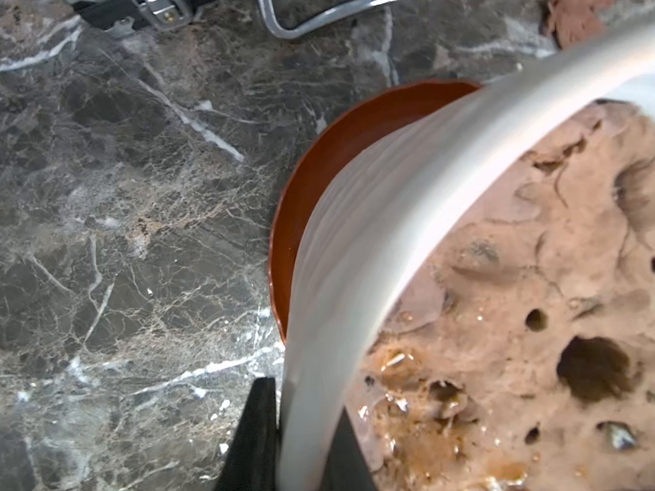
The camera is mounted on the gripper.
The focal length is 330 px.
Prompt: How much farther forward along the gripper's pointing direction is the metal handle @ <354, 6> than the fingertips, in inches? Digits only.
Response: 7.1

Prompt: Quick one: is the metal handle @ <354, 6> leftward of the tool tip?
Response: Nope

